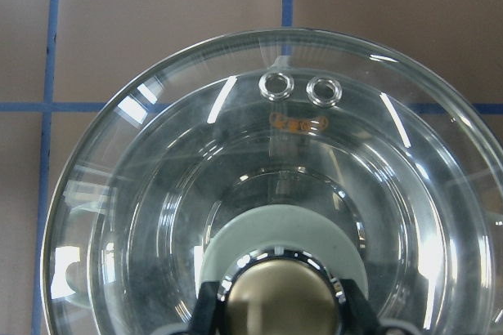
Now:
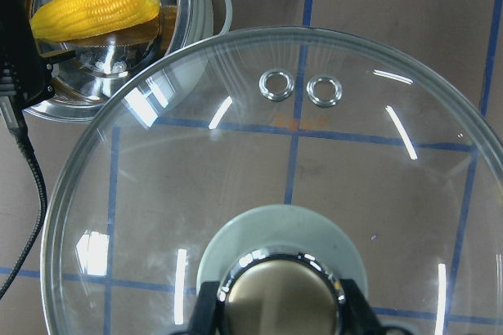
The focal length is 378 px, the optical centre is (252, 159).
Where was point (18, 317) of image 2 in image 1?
out of view
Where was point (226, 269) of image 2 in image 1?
moved
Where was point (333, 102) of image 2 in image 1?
moved
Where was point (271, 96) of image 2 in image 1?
moved
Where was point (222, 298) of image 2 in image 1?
moved
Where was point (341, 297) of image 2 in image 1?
moved
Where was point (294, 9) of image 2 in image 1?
out of view
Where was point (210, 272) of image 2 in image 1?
moved
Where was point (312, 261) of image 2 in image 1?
moved
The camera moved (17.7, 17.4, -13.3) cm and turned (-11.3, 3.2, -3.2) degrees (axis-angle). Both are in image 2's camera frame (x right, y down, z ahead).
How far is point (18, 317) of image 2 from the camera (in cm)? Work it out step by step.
In image 1: out of view, so can't triangulate
Depth by eye ≈ 55.8 cm
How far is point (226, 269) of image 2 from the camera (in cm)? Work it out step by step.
In image 1: it moved, so can't triangulate
Depth by eye ≈ 16.1 cm
